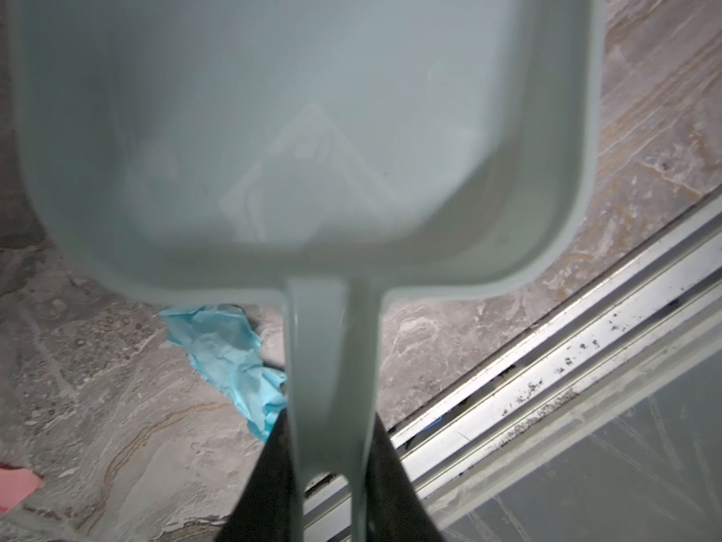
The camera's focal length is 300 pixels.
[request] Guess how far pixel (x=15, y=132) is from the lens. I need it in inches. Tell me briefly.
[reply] It's roughly 4.2 inches from the lens.
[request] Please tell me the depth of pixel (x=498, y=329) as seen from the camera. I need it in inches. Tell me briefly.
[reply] Approximately 7.2 inches.
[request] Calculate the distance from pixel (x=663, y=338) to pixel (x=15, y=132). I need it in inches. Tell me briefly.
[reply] The distance is about 13.5 inches.
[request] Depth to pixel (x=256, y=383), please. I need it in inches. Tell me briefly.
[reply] Roughly 5.8 inches from the viewpoint.
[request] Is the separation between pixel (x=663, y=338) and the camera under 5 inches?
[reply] no
